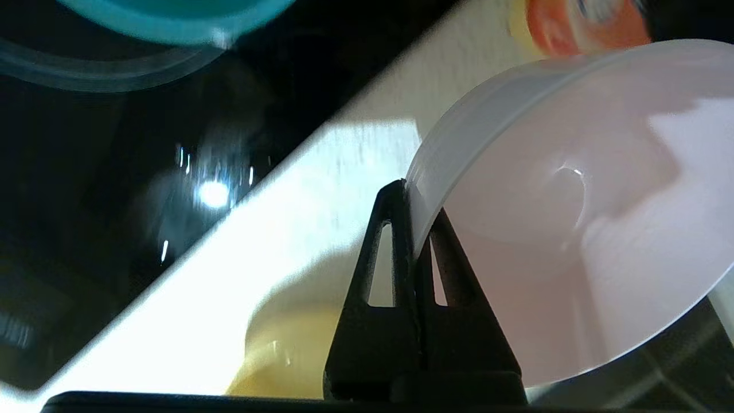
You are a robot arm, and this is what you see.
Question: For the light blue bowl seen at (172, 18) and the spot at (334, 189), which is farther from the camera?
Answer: The spot at (334, 189)

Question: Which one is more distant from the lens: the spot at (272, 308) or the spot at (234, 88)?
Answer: The spot at (272, 308)

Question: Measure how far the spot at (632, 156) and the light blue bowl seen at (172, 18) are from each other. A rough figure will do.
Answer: Around 215 mm

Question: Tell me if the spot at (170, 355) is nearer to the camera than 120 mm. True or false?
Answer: False

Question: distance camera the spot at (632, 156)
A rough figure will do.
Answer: Around 152 mm

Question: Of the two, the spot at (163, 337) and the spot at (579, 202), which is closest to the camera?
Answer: The spot at (579, 202)

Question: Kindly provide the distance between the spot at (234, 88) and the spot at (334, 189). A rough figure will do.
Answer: Around 79 mm

